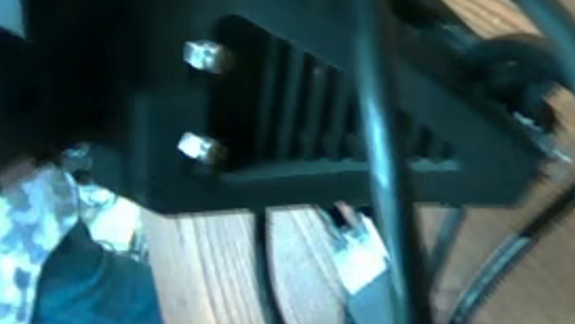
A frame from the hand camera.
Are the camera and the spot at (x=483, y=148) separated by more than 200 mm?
Nope
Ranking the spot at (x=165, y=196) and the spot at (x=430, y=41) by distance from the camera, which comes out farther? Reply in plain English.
It would be the spot at (x=165, y=196).
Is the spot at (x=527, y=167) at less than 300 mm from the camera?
Yep
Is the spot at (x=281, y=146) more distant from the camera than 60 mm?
Yep
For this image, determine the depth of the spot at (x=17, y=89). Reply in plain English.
Its depth is about 125 mm.
